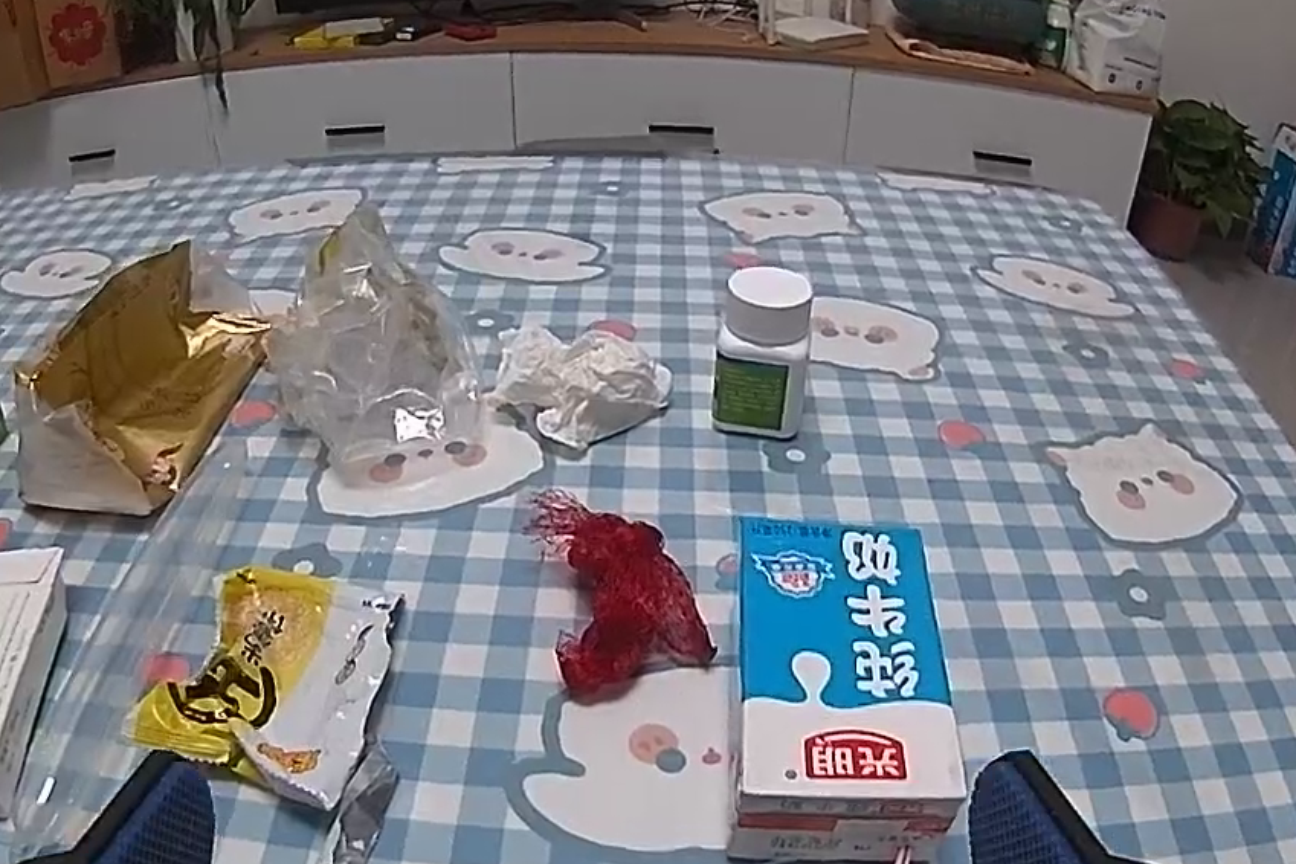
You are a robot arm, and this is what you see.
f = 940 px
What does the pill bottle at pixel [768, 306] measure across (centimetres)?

roughly 4.1 centimetres

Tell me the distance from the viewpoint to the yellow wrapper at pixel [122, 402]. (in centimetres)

roughly 41.7 centimetres

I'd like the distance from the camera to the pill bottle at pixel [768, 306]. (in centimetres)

roughly 38.4 centimetres

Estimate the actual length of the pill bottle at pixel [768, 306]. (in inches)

roughly 2.9 inches

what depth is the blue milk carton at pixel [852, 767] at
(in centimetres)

roughly 24.6 centimetres

